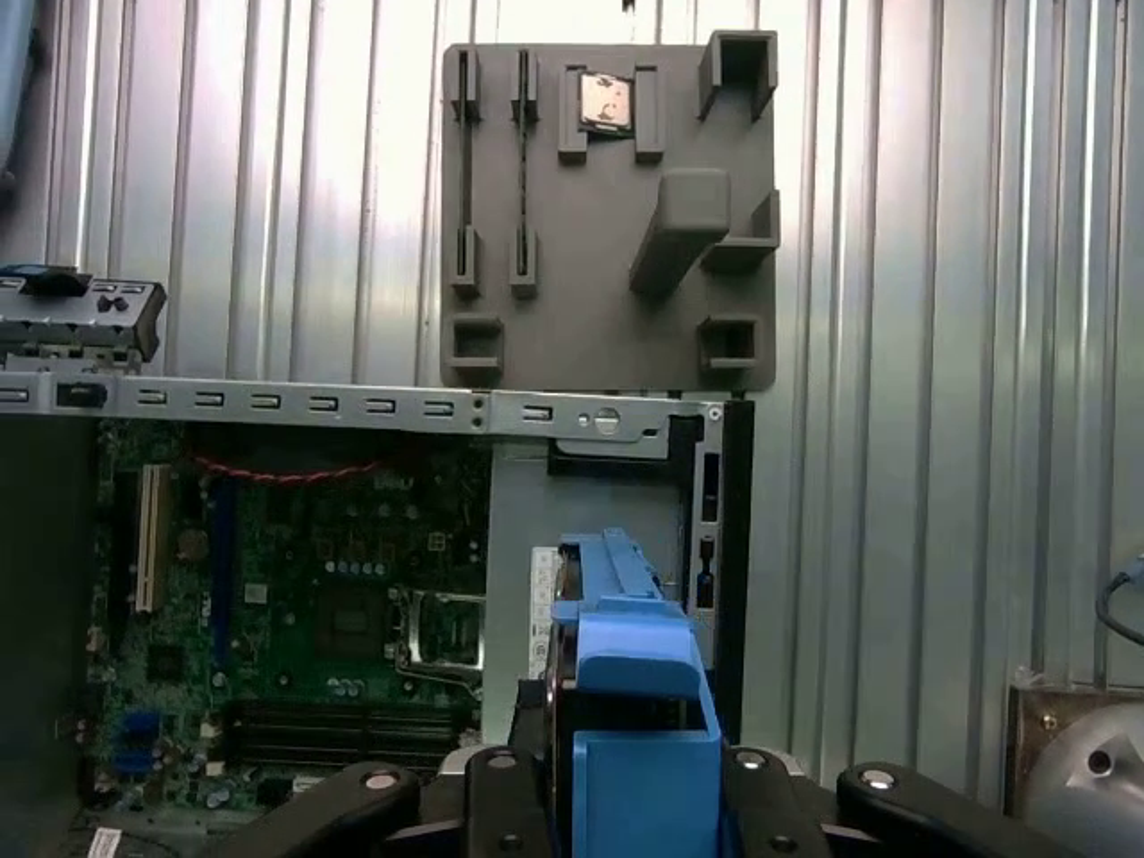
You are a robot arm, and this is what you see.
**Question:** width of the square chip at [351, 612]? Answer in a sentence.
**Answer:** The width across the square chip at [351, 612] works out to 4.1cm.

**Question:** What's the depth of the square chip at [351, 612] in this frame? Tell me briefly.
**Answer:** The camera depth at the square chip at [351, 612] is 42.1cm.

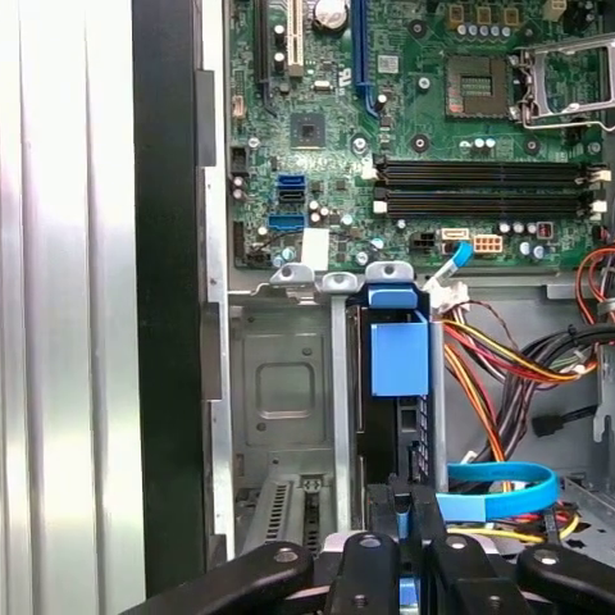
**Question:** What's the depth of the motherboard at [386, 135] in this frame? Tell me briefly.
**Answer:** The camera depth at the motherboard at [386, 135] is 32.2cm.

